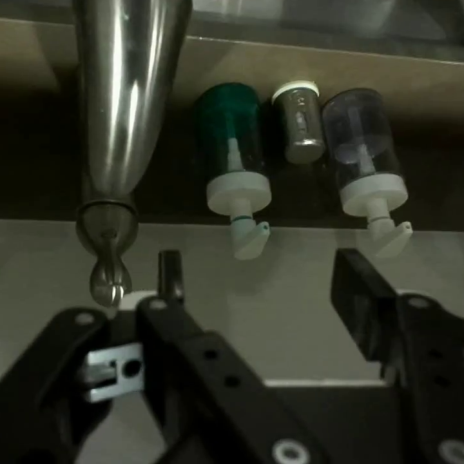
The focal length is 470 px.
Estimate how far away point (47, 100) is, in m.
0.47
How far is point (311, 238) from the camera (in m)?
0.53
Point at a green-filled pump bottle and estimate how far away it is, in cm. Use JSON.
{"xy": [227, 112], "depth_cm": 46.3}
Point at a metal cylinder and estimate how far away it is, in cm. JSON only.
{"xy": [301, 125], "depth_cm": 44.8}
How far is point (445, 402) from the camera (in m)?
0.08
